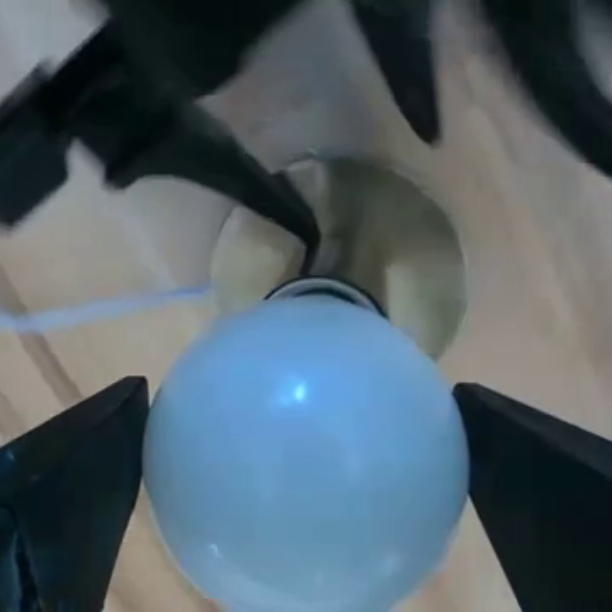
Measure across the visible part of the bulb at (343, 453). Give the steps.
Actual span: about 5.4 cm
Endpoints: (145, 453), (466, 453)
Span in pixels = 466 - 145 = 321 px
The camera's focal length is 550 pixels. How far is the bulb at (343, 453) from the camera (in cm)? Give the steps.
Depth = focal length * actual span / span in pixels = 550 * 5.4 / 321 = 9.3 cm
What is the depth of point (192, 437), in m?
0.090
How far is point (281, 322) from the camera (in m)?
0.094
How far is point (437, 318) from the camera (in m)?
0.220
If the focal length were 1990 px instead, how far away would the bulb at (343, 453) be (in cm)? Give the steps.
Depth = focal length * actual span / span in pixels = 1990 * 5.4 / 321 = 33.5 cm
